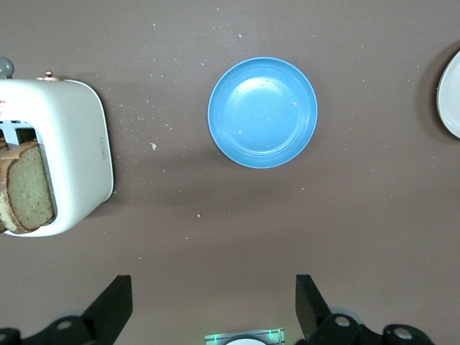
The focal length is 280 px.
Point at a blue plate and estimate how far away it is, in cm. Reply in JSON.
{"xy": [262, 112], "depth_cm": 51.9}
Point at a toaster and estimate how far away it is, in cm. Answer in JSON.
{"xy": [79, 151], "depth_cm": 40.6}
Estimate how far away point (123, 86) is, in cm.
50.1
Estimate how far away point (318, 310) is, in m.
0.114
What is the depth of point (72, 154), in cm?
39.0
